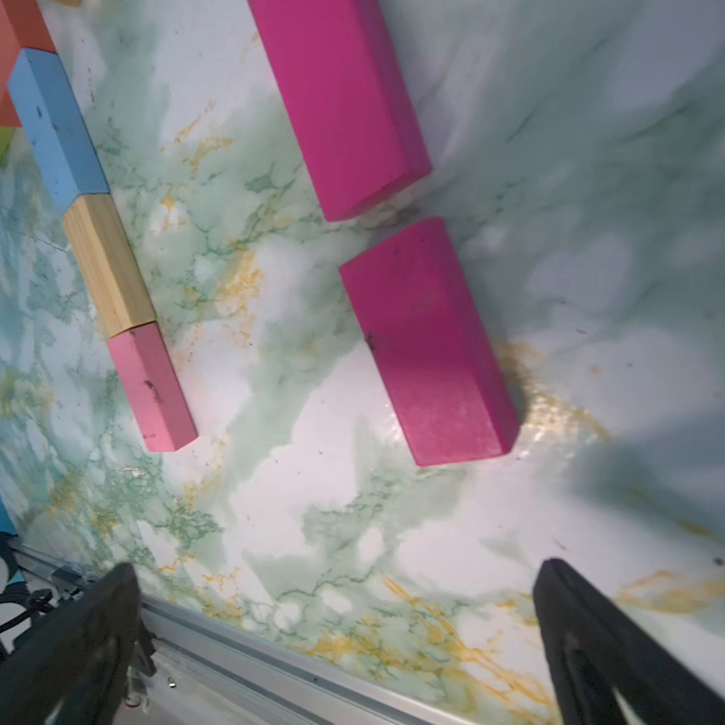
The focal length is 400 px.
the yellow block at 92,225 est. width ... 1 in
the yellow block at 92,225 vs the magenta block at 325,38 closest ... the magenta block
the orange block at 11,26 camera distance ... 7 in
